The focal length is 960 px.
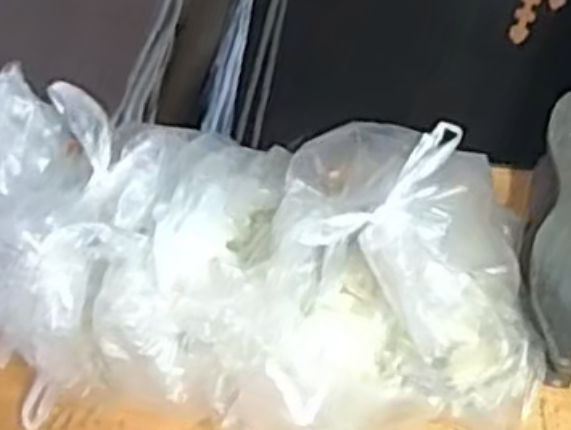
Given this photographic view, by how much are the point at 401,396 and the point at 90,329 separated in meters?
0.275

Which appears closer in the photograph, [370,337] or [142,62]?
[370,337]

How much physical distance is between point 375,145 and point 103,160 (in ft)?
0.831

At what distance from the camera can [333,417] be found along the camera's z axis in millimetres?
882

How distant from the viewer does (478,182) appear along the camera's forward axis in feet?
2.748

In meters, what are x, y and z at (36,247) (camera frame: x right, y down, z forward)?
(-0.201, 0.026, 0.795)

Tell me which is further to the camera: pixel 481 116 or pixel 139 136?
pixel 481 116

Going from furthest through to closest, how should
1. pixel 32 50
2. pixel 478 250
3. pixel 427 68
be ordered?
pixel 32 50
pixel 427 68
pixel 478 250

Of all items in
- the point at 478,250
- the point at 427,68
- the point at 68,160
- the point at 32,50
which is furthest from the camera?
the point at 32,50

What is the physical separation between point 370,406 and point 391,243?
0.182m

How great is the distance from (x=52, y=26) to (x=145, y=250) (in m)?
1.120

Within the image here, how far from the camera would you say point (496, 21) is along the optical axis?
1.660 m

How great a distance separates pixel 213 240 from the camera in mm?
835

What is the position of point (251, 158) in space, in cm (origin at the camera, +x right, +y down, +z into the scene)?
(-3.2, -5.4, 92.4)

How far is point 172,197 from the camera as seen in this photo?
2.716 feet

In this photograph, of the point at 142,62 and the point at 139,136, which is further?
the point at 142,62

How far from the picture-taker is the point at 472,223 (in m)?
0.813

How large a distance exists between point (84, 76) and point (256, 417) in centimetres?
116.1

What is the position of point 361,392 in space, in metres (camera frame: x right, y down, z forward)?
(0.069, 0.161, 0.883)

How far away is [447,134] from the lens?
0.755 metres

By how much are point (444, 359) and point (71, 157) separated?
41.0 cm

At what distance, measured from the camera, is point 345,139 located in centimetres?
90.4

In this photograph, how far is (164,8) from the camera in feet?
5.812
